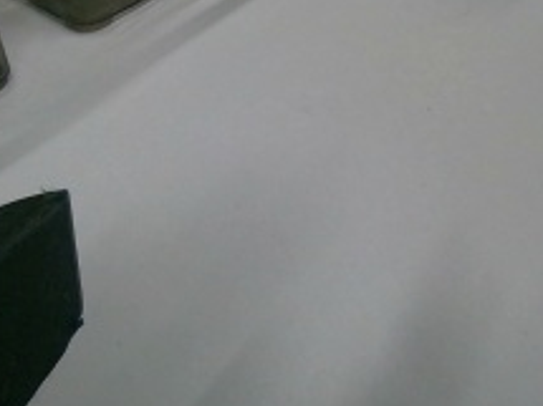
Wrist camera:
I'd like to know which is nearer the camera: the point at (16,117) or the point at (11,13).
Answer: The point at (16,117)
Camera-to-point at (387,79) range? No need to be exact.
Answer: 9 inches
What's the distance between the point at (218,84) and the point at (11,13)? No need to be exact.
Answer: 4 inches
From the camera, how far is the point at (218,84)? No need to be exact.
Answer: 8 inches
